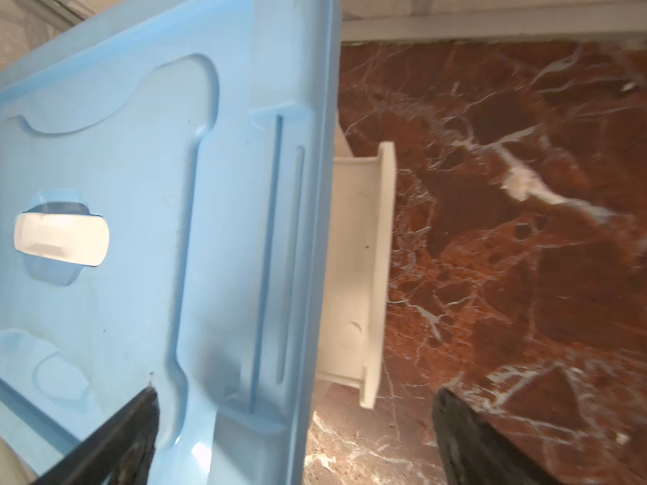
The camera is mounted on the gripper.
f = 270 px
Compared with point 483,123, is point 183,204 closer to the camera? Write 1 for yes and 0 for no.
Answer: 1
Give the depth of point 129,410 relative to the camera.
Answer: The camera is 7.5 cm from point 129,410.
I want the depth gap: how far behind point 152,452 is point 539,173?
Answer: Roughly 14.1 cm farther from the camera.
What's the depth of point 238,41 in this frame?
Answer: Somewhere near 10.9 cm.
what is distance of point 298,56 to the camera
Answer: 9.0 cm or so.
